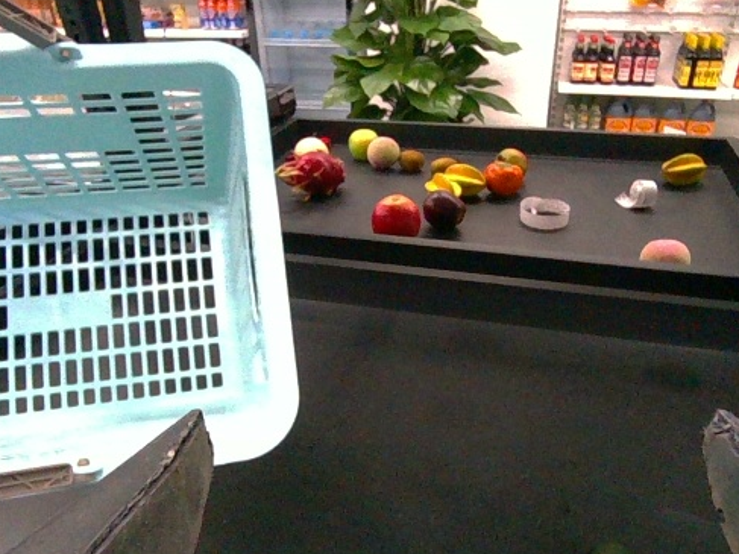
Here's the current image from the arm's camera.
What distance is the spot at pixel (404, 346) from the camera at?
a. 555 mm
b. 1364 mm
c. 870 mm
c. 870 mm
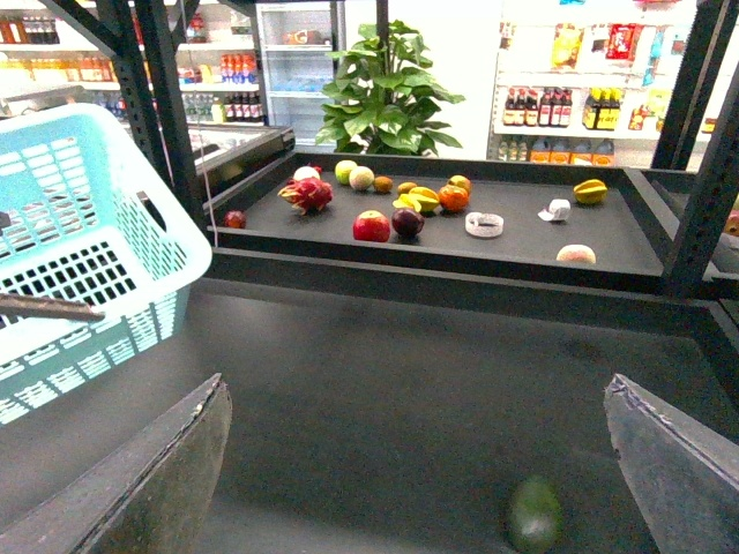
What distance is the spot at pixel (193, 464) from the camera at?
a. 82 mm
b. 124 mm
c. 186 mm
a. 82 mm
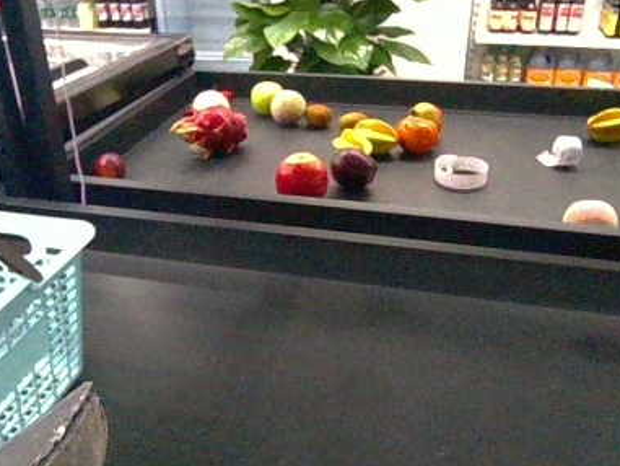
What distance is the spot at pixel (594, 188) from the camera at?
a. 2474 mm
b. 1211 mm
b. 1211 mm
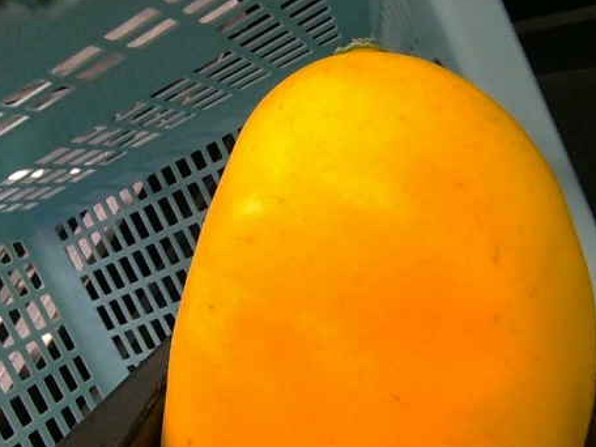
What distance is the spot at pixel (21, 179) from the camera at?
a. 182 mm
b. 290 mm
b. 290 mm
